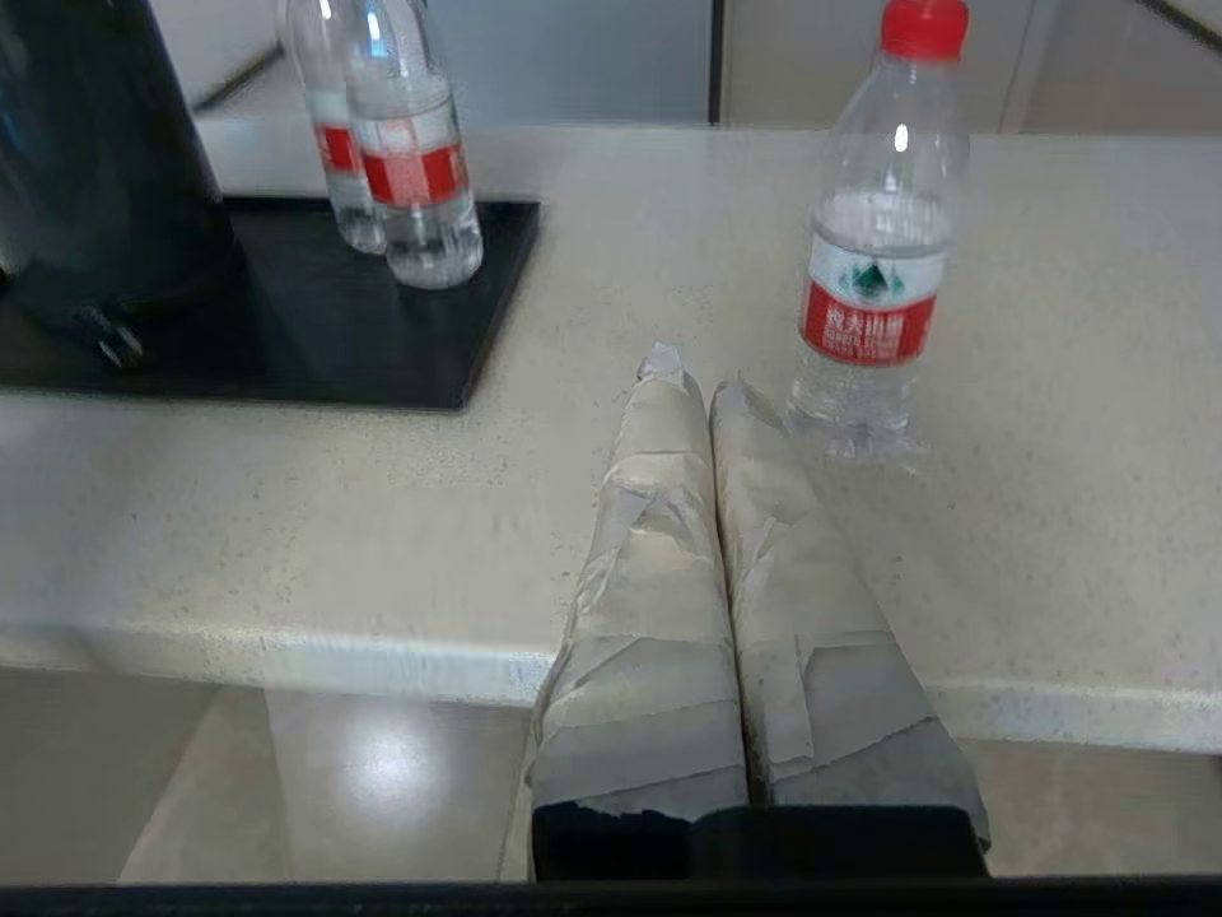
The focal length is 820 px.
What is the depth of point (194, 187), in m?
0.512
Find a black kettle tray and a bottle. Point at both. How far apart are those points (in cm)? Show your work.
Black kettle tray: at (329, 335), depth ~ 50.2 cm
Bottle: at (900, 144), depth ~ 32.3 cm
Gap across the image ~ 29.8 cm
Depth gap = 50.2 - 32.3 = 17.9 cm
Distance = sqrt(gap across the image**2 + depth gap**2) = sqrt(29.8**2 + 17.9**2) = 34.8 cm
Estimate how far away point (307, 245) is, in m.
0.589
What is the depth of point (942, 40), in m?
0.307
